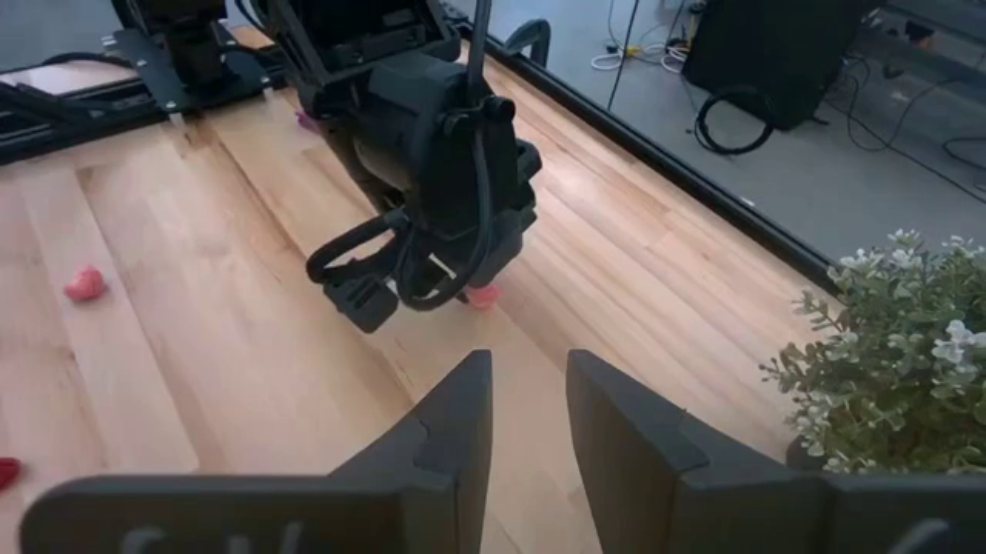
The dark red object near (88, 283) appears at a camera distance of 40.0 cm.
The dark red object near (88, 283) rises 1.6 cm from the work surface.
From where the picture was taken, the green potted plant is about 24.6 cm away.
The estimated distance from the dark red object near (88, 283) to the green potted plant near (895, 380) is 55.1 cm.
